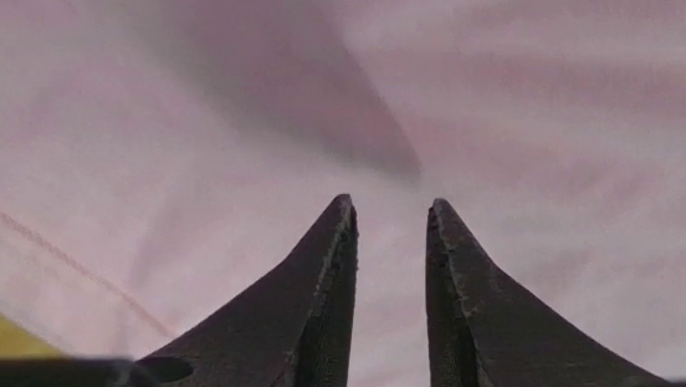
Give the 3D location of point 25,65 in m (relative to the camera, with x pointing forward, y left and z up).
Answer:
(0.148, 0.057, 0.023)

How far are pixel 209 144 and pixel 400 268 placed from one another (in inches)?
2.16

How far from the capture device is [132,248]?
18.5 centimetres

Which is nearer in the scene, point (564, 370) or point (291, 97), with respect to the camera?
point (564, 370)

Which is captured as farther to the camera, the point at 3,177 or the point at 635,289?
the point at 635,289

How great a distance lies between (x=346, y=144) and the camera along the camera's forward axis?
0.160m

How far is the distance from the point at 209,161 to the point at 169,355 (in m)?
0.088

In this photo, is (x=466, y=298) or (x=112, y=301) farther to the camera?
(x=112, y=301)

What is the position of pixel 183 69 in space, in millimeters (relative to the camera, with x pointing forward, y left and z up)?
(147, 29, 23)

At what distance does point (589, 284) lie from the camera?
7.56 inches

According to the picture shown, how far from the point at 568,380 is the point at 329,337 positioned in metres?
0.030

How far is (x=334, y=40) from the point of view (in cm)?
14.2

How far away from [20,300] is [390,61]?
0.367 ft

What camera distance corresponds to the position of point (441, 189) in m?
0.169

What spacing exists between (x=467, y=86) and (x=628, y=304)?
8.2cm

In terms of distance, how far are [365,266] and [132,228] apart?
0.052m

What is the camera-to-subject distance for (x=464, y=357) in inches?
3.26

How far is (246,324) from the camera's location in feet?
0.292

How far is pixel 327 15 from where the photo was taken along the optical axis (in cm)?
13.8

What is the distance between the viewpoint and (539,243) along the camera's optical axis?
0.181m

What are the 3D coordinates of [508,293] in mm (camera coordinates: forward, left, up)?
(98, -20, -12)

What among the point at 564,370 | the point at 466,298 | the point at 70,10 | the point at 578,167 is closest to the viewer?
the point at 564,370

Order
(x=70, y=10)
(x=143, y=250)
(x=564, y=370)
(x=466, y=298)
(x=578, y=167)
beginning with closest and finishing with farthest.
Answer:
(x=564, y=370), (x=466, y=298), (x=70, y=10), (x=578, y=167), (x=143, y=250)
